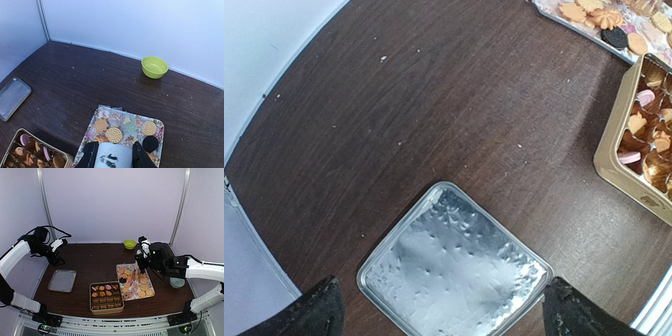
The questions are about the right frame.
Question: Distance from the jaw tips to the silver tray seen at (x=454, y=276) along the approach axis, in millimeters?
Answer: 139 mm.

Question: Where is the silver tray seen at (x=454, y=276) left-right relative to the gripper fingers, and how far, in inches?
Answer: 0.5 in right.

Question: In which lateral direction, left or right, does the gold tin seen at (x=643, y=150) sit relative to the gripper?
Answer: Right.

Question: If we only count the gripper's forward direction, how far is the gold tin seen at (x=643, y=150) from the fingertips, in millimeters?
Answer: 154 mm.

